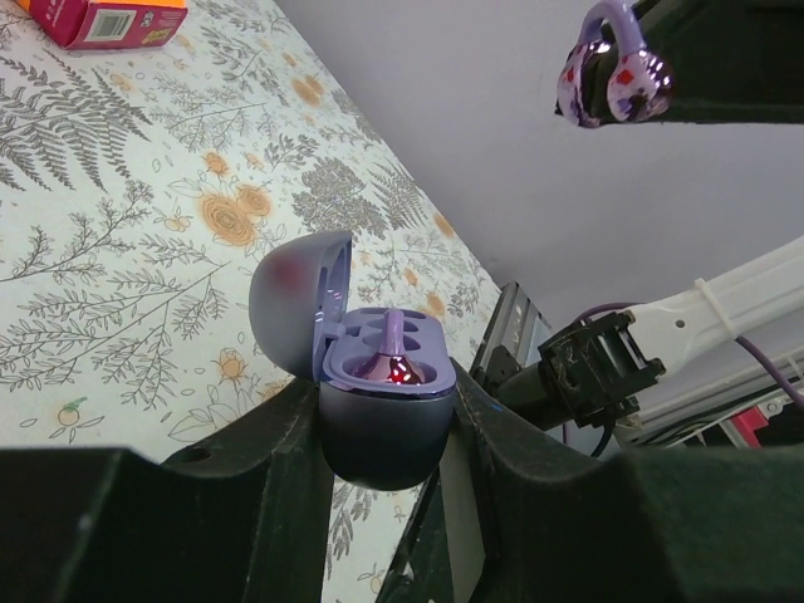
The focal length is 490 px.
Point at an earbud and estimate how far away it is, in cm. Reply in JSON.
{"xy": [641, 82], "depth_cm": 10.2}
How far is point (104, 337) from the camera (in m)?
0.239
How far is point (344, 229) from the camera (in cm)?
46.6
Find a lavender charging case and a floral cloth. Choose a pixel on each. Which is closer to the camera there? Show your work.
Lavender charging case: at (383, 430), depth ~ 8.9 cm
Floral cloth: at (160, 166), depth ~ 32.8 cm
Comparison: 8.9 < 32.8
Closer to the camera: lavender charging case
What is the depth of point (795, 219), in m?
0.592
